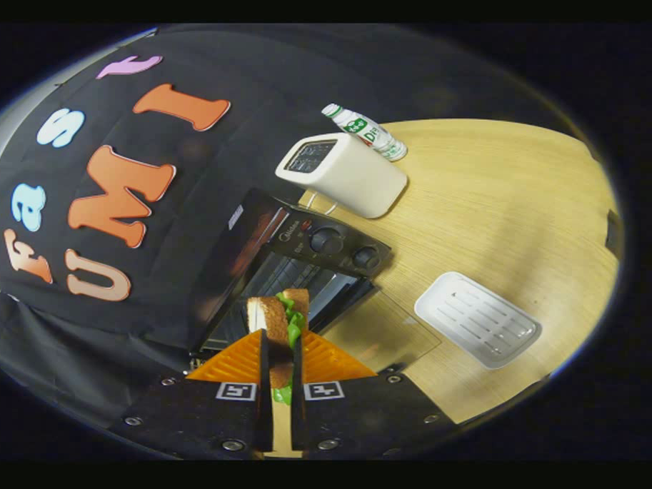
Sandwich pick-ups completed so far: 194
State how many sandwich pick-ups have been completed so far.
194 pick-ups
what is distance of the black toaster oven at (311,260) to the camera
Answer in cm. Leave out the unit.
26.6
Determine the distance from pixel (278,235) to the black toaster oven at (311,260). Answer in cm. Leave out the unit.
5.4
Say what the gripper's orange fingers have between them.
A sandwich with green lettuce
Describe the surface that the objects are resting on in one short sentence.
The objects rest on a light wood-grain tabletop with a rounded edge.
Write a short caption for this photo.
Robot gripper holding a sandwich by a toaster oven
